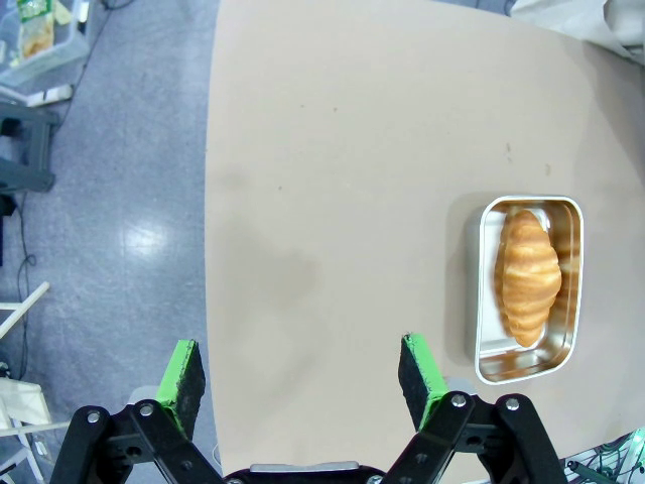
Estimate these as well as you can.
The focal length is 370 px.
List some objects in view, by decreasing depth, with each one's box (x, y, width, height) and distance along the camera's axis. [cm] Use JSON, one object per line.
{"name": "white power strip", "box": [25, 85, 49, 22], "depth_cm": 111.5}
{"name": "gray plastic stool", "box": [0, 103, 58, 91], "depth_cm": 104.5}
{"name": "metal tray", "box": [467, 196, 117, 188], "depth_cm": 36.6}
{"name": "brown croissant", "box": [495, 210, 66, 137], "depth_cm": 32.1}

